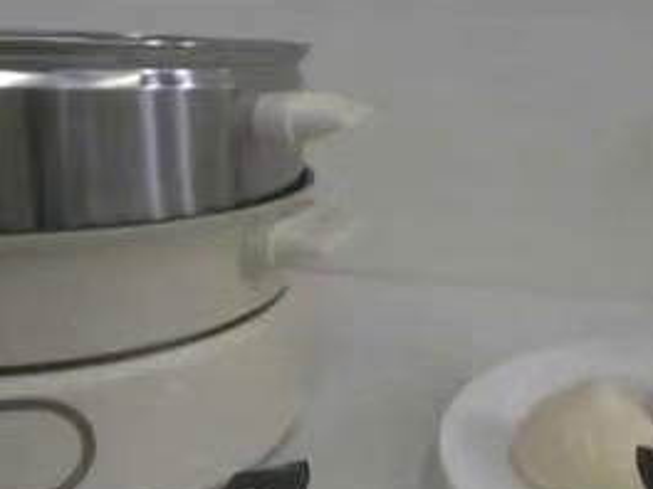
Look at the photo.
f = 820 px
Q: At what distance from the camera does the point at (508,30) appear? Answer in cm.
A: Estimated at 71.4 centimeters.
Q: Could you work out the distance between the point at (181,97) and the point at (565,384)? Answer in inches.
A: That's roughly 12.5 inches.
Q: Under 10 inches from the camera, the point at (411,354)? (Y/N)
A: N
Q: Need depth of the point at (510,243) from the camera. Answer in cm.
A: 74.6 centimeters or so.
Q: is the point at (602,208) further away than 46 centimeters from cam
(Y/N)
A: Y
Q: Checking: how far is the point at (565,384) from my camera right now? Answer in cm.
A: The point at (565,384) sits about 51.8 centimeters away.
